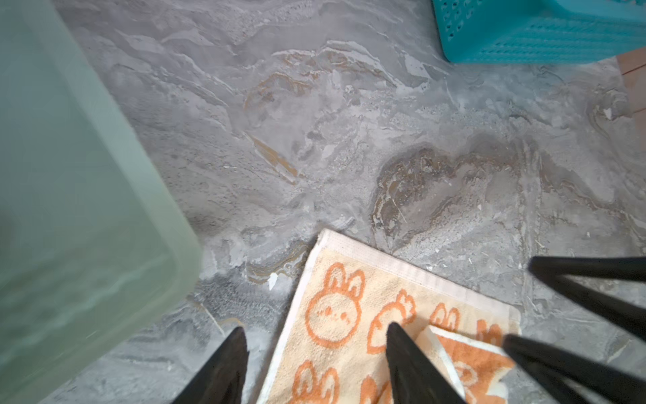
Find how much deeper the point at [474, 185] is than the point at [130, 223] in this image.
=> ~9.7 cm.
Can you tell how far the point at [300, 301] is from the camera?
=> ~18.9 cm.
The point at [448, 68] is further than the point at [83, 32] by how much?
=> ~9.7 cm.
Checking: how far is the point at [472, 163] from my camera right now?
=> ~25.9 cm.
